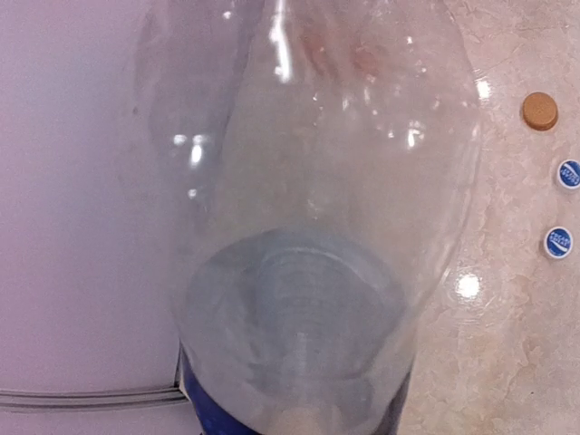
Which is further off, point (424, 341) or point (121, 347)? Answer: Point (121, 347), by depth.
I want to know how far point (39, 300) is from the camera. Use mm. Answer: Looks like 437mm.
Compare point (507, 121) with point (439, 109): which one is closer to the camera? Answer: Should be point (507, 121).
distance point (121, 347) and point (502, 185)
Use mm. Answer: I get 696mm.
